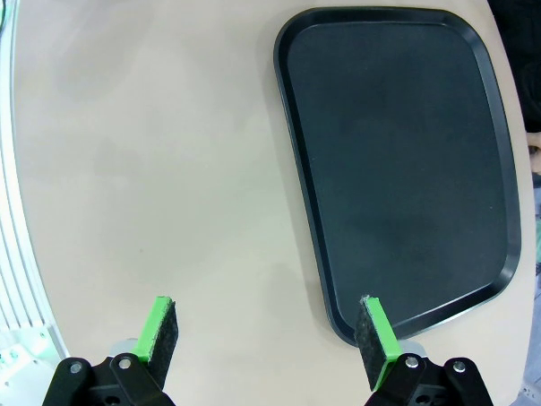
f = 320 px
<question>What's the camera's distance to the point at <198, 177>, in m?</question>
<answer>0.285 meters</answer>
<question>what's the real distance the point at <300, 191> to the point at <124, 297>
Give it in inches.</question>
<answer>7.8 inches</answer>
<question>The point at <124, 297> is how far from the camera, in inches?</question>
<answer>11.1 inches</answer>
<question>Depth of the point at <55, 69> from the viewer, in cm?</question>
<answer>26.2 centimeters</answer>
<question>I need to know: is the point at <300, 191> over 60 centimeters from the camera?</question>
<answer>No</answer>
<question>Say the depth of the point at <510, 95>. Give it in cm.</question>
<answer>32.3 centimeters</answer>
